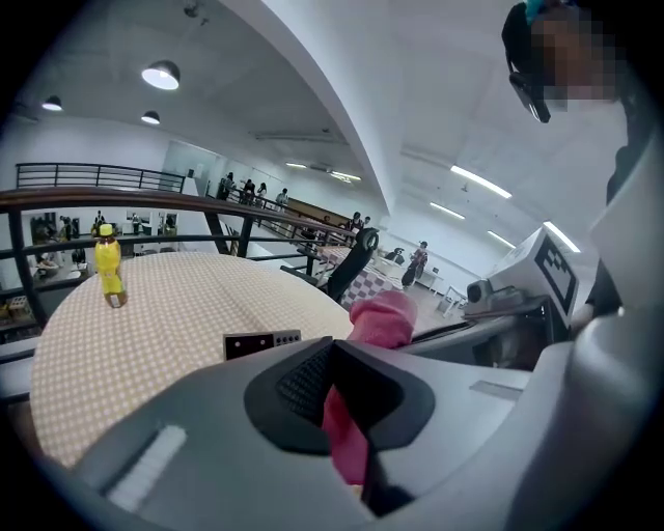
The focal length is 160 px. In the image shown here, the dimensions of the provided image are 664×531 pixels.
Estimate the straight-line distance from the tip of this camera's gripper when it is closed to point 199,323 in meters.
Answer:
0.44

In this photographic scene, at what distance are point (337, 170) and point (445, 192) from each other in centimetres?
396.1

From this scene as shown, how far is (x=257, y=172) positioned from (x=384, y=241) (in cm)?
585.2

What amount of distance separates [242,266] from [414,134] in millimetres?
4081

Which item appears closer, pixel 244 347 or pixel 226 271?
pixel 244 347

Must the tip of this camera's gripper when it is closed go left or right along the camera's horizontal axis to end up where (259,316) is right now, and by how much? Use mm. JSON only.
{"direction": "left", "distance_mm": 232}

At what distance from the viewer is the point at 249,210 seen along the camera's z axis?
0.98 meters

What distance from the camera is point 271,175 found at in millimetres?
5681

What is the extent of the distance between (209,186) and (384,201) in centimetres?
654.2

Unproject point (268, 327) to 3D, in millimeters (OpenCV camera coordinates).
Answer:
(-187, 189, 426)

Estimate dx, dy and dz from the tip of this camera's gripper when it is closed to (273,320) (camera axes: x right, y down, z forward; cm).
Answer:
(-19.0, 12.8, 34.9)

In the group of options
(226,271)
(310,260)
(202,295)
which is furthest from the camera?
(310,260)

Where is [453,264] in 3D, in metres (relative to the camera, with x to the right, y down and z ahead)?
(4.901, 0.063, 5.344)

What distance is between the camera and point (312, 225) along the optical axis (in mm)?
1674

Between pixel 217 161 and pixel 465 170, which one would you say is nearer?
pixel 465 170

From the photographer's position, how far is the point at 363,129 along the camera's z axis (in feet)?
5.21

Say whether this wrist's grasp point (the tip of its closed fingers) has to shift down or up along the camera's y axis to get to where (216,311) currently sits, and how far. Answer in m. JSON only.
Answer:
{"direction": "down", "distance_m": 0.091}

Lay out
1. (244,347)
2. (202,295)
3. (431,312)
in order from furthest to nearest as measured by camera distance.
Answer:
1. (431,312)
2. (202,295)
3. (244,347)

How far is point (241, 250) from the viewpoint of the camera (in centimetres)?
111.1

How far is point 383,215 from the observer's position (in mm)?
5919

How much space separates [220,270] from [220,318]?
301 millimetres

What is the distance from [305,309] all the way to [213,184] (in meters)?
7.30

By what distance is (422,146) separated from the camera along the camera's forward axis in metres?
2.88

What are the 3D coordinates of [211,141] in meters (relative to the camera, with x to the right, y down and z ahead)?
(-4.016, -4.082, 3.646)

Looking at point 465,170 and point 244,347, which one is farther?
point 465,170

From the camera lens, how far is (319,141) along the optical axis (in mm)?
4050

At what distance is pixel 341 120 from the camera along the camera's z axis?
1.36m
